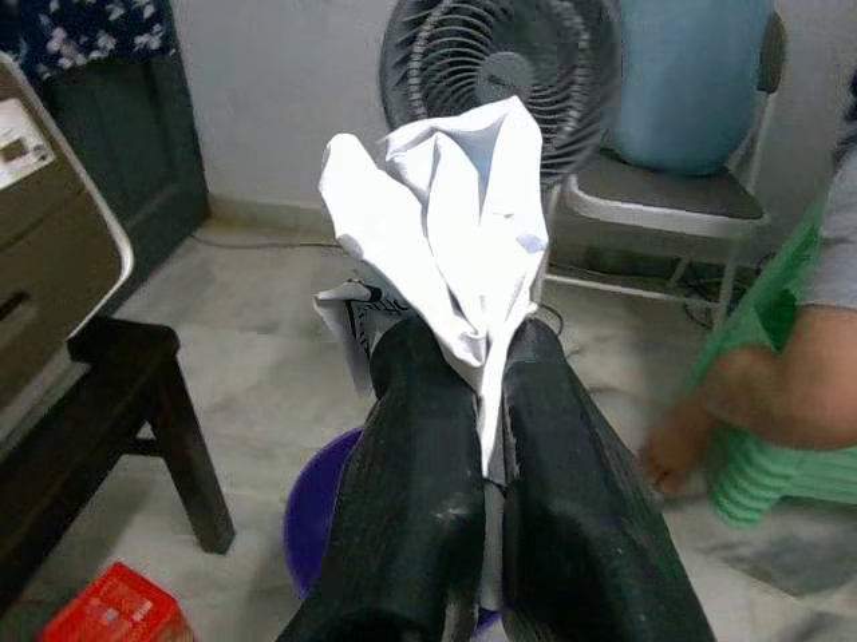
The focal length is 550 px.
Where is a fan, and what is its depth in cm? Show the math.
Location: (457, 56)
Edge pixels: (382, 94), (616, 94)
Size in the image = 616 - 382 = 234 px
True size ≈ 24.4 cm
Distance from the camera = focal length × true size / size in the image = 550 × 24.4 / 234 = 57.4 cm
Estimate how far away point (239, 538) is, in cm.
86.8
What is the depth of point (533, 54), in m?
0.556
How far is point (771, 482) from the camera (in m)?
0.851
